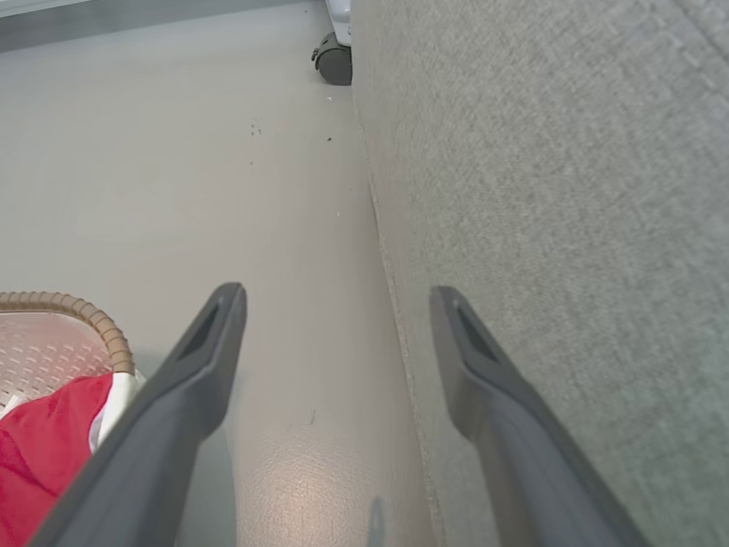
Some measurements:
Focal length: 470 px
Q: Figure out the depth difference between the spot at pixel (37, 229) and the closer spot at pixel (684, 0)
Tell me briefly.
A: Around 367 mm deeper.
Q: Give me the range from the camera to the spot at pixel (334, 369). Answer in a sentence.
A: I'd estimate 393 mm.
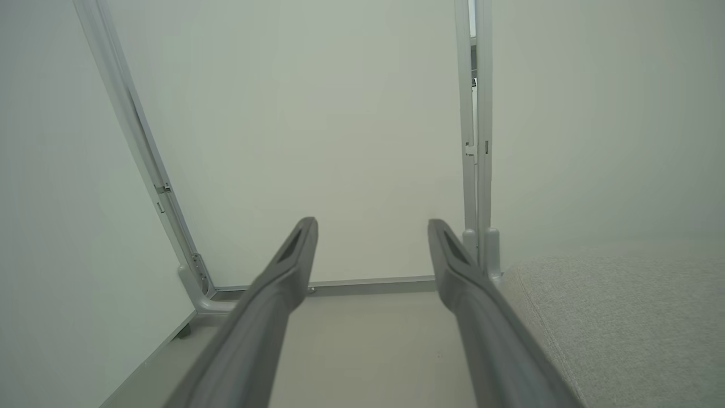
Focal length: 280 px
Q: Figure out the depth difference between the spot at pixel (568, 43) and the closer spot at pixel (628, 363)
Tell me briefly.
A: Around 374 mm deeper.
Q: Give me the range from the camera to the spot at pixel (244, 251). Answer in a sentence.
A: I'd estimate 985 mm.
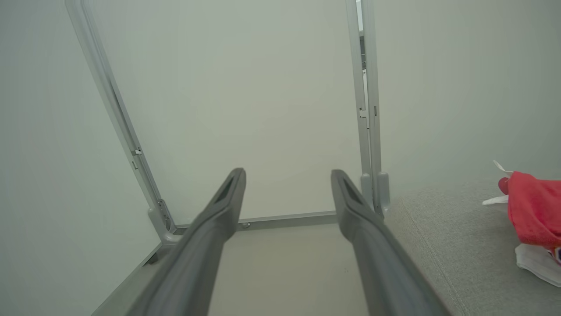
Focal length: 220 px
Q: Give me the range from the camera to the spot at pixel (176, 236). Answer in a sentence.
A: I'd estimate 958 mm.
